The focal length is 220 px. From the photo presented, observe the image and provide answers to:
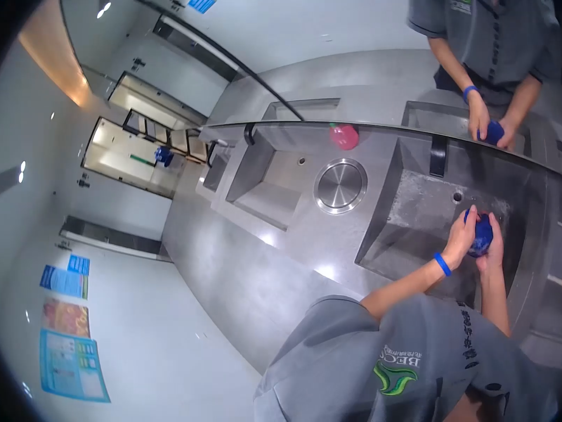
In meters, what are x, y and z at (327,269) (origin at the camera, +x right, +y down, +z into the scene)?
(0.156, 0.199, 0.697)

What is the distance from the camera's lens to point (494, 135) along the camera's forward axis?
0.287m

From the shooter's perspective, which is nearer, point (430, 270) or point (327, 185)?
point (430, 270)

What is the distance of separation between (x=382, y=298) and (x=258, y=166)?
1030 millimetres

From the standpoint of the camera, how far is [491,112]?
35.6 centimetres

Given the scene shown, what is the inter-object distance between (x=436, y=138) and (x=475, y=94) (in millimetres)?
174

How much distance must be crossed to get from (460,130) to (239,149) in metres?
1.087

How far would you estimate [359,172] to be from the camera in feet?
2.182

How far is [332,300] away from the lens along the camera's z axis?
318 mm

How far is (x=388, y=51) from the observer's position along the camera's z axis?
5.125 ft

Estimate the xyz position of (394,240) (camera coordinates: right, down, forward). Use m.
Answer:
(0.394, 0.105, 0.673)

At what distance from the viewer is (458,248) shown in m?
0.298

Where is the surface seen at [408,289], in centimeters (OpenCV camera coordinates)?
(22.6, 14.3, 32.2)

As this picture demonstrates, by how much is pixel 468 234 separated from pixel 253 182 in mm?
1090

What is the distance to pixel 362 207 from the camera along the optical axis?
0.647 meters

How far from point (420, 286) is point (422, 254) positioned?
0.354 metres

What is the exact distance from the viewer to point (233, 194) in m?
1.158

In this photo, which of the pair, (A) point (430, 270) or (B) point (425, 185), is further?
(B) point (425, 185)

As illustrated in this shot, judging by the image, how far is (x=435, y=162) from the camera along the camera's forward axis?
418 millimetres

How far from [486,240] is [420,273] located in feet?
0.552
